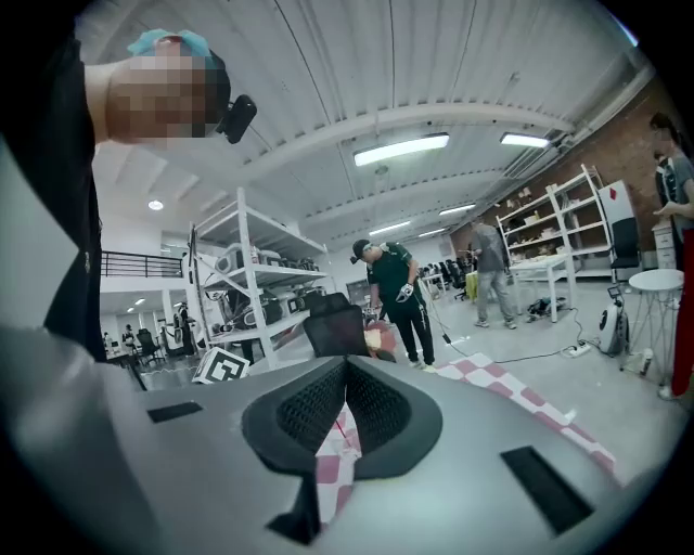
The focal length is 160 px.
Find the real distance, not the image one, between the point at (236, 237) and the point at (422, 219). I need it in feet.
17.2 feet.
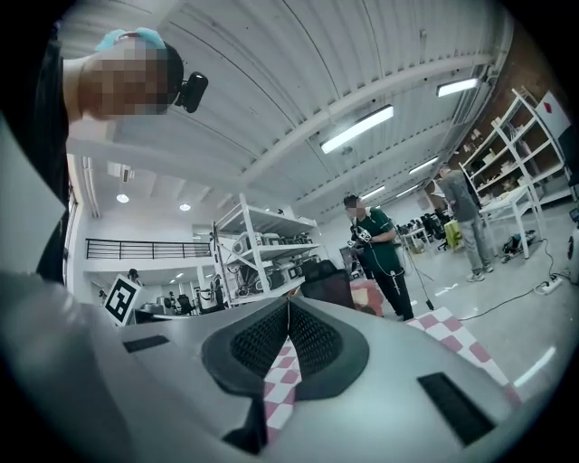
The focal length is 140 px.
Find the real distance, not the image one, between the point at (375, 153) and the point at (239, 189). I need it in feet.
10.7 feet.
